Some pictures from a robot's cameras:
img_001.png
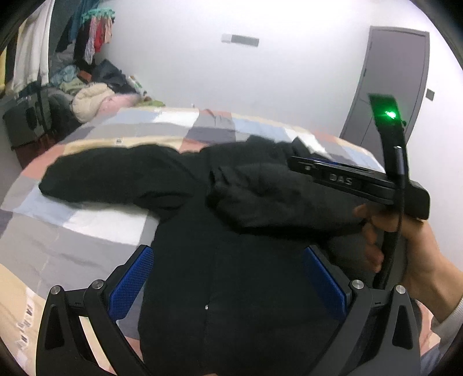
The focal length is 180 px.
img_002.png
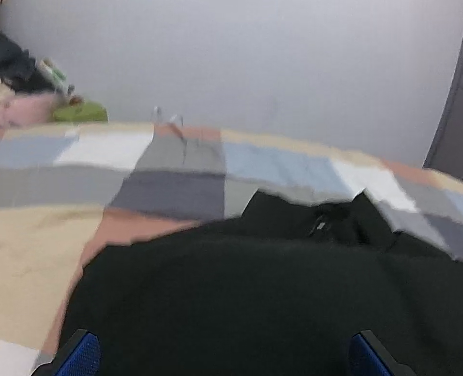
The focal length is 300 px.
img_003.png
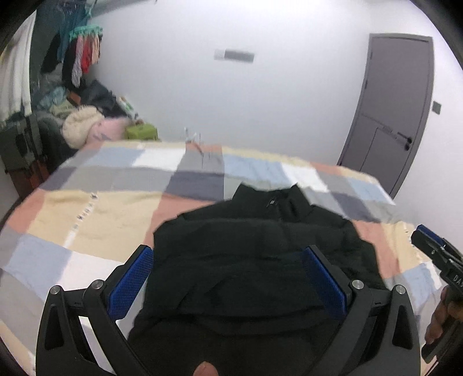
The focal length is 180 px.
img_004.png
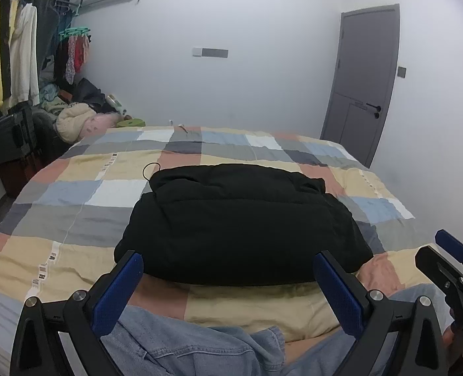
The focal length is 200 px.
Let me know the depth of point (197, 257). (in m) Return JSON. {"result_m": 0.32}
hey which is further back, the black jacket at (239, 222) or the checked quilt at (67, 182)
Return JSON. {"result": "checked quilt"}
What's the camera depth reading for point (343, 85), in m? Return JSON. {"result_m": 1.76}
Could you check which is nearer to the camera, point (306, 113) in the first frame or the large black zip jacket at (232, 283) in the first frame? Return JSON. {"result": "large black zip jacket at (232, 283) in the first frame"}
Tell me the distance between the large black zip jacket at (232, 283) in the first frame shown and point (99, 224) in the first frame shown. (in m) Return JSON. {"result_m": 0.27}
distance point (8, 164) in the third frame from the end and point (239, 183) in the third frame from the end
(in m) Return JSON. {"result_m": 0.51}
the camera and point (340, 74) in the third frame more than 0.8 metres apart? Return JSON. {"result": true}
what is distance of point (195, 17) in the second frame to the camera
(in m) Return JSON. {"result_m": 1.38}
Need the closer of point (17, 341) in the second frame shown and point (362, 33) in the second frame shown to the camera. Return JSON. {"result": "point (17, 341) in the second frame shown"}
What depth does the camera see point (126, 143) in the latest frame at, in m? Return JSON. {"result_m": 0.95}
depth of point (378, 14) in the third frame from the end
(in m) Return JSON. {"result_m": 1.33}
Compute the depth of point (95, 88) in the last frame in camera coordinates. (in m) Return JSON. {"result_m": 1.59}
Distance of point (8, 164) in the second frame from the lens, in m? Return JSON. {"result_m": 0.52}
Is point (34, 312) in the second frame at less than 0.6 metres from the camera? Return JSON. {"result": true}
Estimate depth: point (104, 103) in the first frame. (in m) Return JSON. {"result_m": 1.15}
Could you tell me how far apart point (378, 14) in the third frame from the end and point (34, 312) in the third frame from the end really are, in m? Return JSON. {"result_m": 1.88}
